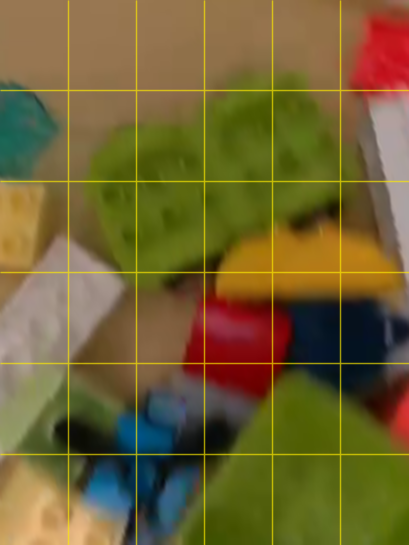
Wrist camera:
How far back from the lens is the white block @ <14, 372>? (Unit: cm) ~24.5 cm
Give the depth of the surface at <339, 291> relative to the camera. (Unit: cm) ~23.1 cm
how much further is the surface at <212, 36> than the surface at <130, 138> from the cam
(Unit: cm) ~4.0 cm
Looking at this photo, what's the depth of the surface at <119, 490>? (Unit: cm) ~23.0 cm
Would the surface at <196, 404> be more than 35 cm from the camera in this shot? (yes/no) no
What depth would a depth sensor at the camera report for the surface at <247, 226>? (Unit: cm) ~24.2 cm
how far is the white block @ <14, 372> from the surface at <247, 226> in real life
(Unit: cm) ~10.0 cm
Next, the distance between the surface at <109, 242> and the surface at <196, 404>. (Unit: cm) ~6.6 cm
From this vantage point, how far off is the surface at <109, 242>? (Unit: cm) ~24.6 cm
